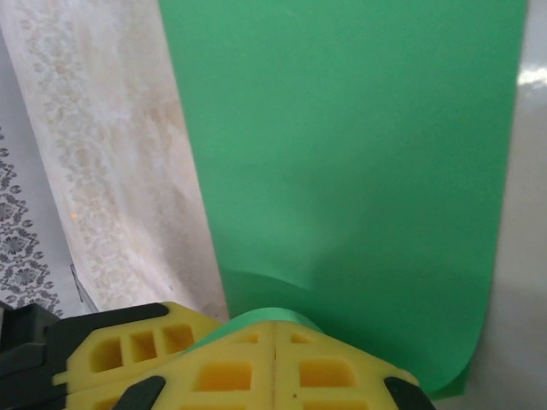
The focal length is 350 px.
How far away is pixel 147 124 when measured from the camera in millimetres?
162

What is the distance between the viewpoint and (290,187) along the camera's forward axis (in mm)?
97

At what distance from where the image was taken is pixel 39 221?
0.563 metres

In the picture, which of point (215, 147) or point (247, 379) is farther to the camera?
point (215, 147)

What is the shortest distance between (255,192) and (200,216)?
44mm

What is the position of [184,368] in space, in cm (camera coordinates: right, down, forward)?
(-1.7, 3.1, 6.6)

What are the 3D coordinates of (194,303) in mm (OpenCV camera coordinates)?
(-40, 50, 178)

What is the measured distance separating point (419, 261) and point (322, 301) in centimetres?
3.5

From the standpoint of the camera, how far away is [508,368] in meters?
0.063

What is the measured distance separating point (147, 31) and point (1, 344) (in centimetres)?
12.9

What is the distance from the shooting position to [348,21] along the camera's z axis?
0.228 ft

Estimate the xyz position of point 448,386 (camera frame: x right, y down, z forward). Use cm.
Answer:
(3.8, 3.9, 7.4)

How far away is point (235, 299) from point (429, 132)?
10.2cm

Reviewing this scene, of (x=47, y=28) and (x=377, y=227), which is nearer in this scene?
(x=377, y=227)

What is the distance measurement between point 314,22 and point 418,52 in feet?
0.084

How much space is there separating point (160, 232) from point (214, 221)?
65 millimetres

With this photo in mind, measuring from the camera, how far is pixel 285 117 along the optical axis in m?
0.091

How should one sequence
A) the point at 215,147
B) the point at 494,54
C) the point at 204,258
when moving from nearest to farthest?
1. the point at 494,54
2. the point at 215,147
3. the point at 204,258

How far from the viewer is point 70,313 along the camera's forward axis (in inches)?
24.79

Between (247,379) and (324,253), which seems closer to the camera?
(247,379)

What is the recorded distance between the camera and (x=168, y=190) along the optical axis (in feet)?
0.536

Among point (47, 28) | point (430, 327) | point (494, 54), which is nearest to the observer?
point (494, 54)

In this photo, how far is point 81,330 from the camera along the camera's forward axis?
111 mm
